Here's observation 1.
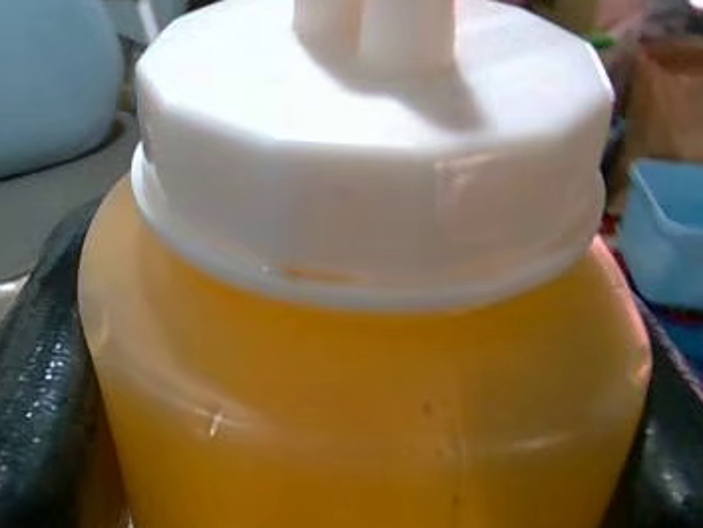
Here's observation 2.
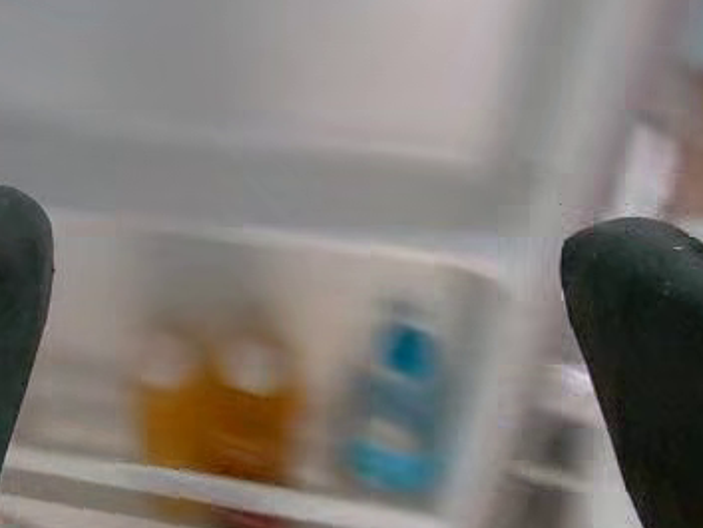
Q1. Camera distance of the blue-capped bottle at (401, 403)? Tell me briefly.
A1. Roughly 50.3 centimetres.

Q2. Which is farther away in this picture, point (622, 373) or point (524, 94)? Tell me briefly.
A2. Point (524, 94) is further.

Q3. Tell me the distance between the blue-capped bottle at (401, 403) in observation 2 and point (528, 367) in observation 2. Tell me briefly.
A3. Just about 11.5 centimetres.

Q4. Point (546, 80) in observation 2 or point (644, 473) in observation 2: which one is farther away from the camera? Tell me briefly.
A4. It would be point (546, 80) in observation 2.

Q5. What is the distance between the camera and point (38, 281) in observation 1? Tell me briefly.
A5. Depth: 6.8 centimetres.

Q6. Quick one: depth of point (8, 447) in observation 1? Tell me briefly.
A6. 5.5 centimetres.

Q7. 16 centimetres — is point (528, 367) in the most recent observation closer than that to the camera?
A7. No

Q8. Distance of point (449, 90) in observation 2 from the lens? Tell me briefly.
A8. Roughly 38.2 centimetres from the viewpoint.

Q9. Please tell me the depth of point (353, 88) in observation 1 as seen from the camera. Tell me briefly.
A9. It's about 6.1 centimetres away.

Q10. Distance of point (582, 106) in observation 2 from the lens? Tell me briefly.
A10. It's roughly 31.1 centimetres from the lens.

